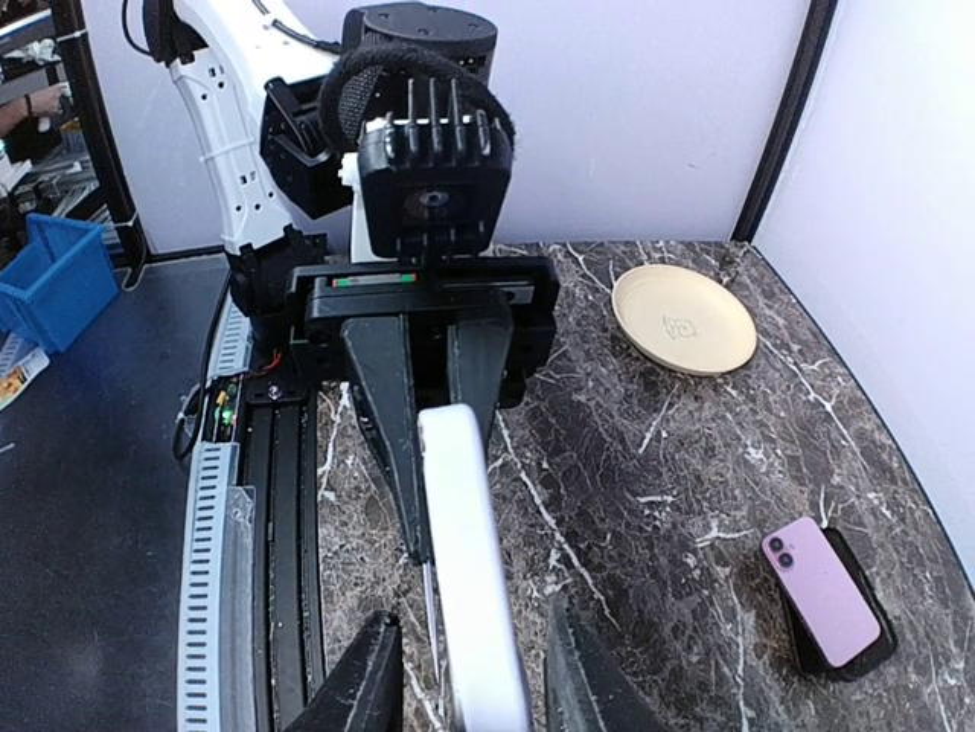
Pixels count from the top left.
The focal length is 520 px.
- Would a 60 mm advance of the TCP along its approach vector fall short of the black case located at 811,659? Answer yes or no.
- yes
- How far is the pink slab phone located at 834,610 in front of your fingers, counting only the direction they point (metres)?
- 0.166 m
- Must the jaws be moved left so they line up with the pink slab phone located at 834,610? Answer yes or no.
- no
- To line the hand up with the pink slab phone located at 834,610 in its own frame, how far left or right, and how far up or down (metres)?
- 0.320 m to the right; 0.260 m down
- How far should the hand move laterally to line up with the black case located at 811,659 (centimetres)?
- 30.0 cm to the right
